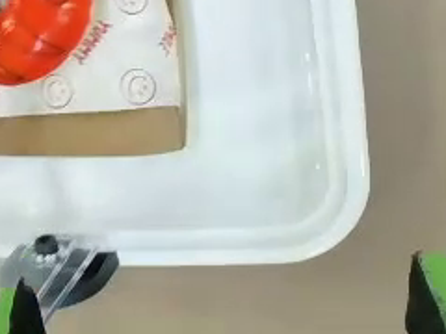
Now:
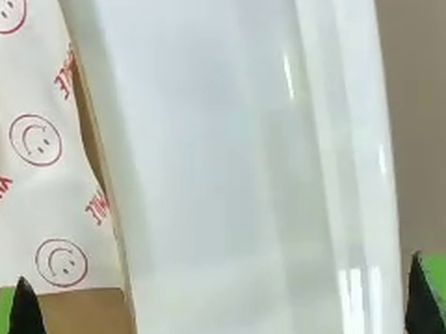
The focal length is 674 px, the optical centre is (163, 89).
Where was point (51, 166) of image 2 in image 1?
[138, 14]
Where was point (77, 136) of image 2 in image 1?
out of view
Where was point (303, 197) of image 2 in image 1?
[303, 43]
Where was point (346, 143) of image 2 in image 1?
out of view
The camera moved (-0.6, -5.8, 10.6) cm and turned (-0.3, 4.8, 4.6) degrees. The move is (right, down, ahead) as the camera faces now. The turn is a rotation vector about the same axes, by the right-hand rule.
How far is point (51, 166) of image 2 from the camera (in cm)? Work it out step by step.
In image 1: (138, 14)
Lens distortion: small
Corrected for the turn = (138, 14) rotated by (0.3, -4.8, -4.6) degrees = (75, 14)
Disparity in y = 14 - 166 = -152 px
Pixels from centre = 14 - 89 = -75 px
Depth = (focal length · move down - pixels from centre · move ahead) / disparity = (674 · (-5.8) - (-75) · 10.6) / (-152) = (-3909.2 - (-795)) / (-152) = -3114.2 / (-152) = 20.5 cm
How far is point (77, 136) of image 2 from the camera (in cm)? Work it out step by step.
In image 1: out of view, so can't triangulate
Estimated depth ≈ 19.9 cm
